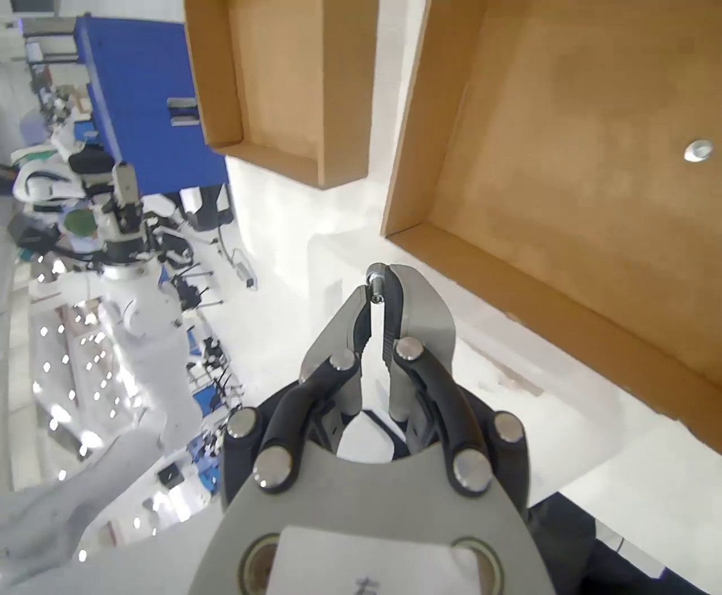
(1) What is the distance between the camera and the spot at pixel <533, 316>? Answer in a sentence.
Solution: Relative to the camera, the spot at pixel <533, 316> sits at a depth of 200 mm.
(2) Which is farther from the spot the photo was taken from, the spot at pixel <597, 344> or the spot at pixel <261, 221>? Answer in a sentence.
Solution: Of the spot at pixel <597, 344> and the spot at pixel <261, 221>, the camera is farther from the spot at pixel <261, 221>.
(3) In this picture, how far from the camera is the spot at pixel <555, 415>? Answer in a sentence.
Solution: The picture puts the spot at pixel <555, 415> at a depth of 279 mm.
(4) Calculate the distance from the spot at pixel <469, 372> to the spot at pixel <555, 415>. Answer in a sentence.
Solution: distance from the spot at pixel <469, 372> to the spot at pixel <555, 415> is roughly 96 mm
